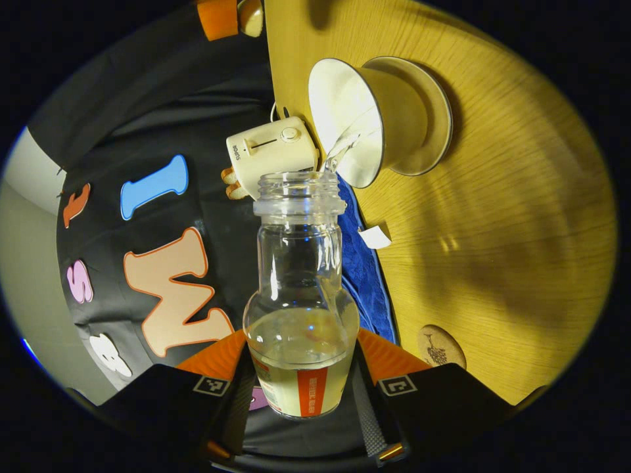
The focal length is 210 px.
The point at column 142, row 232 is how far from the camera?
47.4 centimeters.
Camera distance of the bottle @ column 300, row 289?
9.1 centimeters.
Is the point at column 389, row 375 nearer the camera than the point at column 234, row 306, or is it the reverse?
The point at column 389, row 375.
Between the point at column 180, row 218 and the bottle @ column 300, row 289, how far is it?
54.3 centimeters.
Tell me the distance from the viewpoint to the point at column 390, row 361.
8.8 centimeters.
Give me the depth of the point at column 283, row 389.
8.6 centimeters.
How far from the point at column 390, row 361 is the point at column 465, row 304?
8.3 centimeters.
